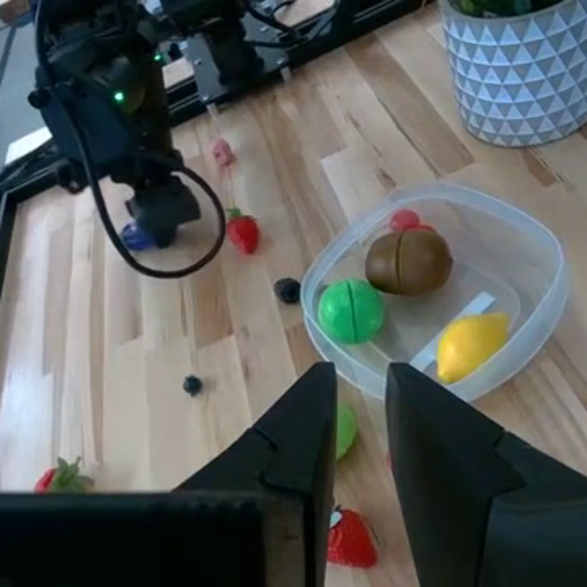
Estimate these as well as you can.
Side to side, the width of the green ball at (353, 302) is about five centimetres.
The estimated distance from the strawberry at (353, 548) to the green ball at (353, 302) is sixteen centimetres.
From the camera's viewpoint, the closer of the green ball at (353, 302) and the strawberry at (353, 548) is the strawberry.
